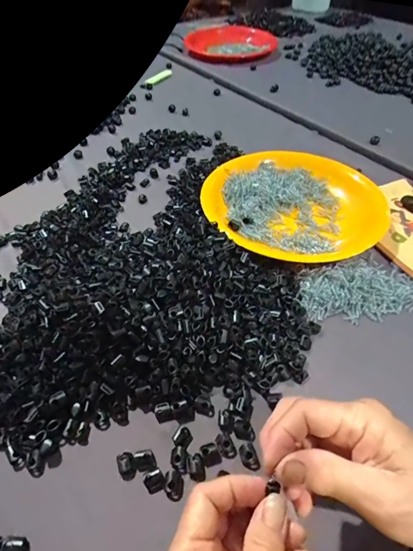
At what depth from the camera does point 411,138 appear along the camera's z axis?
69.1cm

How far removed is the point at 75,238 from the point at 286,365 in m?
0.30

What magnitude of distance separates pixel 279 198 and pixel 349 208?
0.316 feet

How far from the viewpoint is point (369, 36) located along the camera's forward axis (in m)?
0.86

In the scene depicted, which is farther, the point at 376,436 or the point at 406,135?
the point at 406,135

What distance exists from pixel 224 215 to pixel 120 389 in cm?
26.5

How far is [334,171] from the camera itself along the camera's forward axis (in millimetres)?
517

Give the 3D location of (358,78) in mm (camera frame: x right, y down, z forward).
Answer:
(368, -476, 812)

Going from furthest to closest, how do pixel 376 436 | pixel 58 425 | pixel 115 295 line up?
pixel 115 295
pixel 58 425
pixel 376 436

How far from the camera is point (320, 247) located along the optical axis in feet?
1.36

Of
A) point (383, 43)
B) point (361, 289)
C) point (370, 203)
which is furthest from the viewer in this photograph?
point (383, 43)

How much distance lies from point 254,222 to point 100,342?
0.25 meters

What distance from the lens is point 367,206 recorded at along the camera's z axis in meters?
0.46

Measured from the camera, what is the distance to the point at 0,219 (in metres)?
0.49

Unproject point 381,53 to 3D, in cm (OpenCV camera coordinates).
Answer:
(41.7, -52.9, 80.2)

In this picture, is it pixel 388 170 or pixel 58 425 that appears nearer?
pixel 58 425

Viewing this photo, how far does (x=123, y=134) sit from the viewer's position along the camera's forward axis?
67.0 cm

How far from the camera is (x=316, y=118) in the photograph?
94.8cm

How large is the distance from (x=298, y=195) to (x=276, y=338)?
0.845 feet

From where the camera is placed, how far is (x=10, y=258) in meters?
0.43

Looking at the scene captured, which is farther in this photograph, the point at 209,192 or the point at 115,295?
the point at 209,192

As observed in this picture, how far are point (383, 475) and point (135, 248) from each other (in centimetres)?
30.6

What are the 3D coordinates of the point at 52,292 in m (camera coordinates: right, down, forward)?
(-0.161, 0.018, 0.351)
